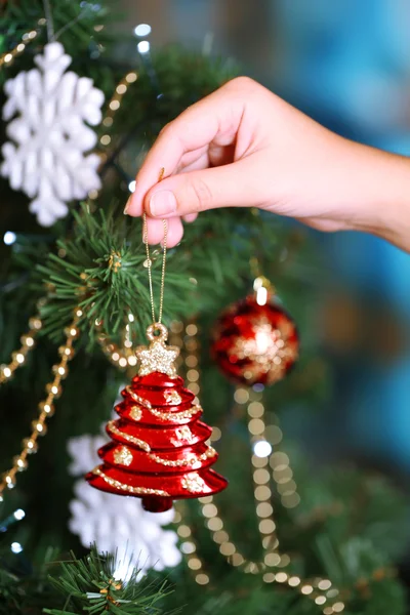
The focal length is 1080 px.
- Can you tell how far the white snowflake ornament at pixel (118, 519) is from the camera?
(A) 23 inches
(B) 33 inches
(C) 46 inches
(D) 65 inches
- A
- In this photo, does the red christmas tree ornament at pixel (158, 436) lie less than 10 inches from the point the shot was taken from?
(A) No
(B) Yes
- A
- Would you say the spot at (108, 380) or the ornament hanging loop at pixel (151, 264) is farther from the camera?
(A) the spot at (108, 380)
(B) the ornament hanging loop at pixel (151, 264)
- A
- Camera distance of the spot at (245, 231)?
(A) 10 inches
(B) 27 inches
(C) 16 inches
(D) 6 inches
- B
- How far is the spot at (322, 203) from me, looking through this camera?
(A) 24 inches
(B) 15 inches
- A
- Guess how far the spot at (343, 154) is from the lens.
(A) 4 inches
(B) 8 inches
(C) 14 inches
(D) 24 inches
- D
